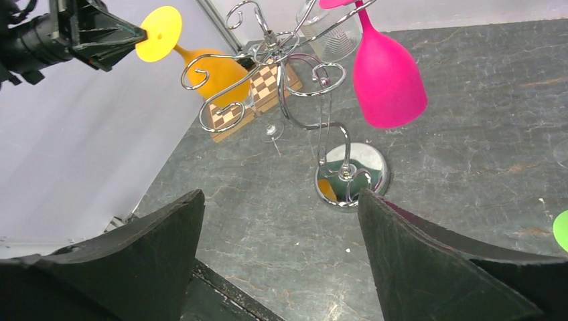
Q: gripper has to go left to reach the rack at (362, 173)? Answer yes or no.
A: no
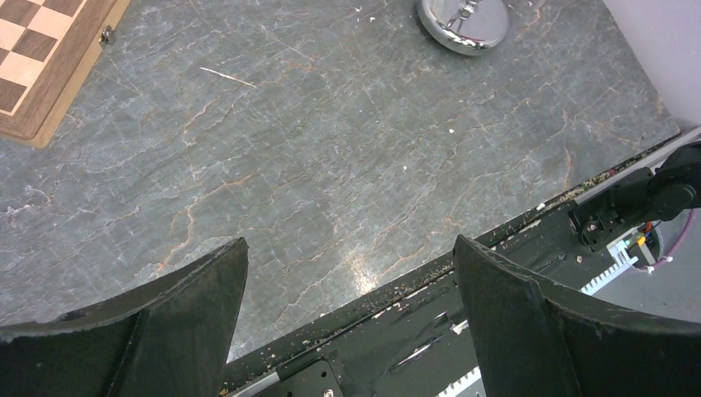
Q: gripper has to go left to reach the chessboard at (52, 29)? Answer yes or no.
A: yes
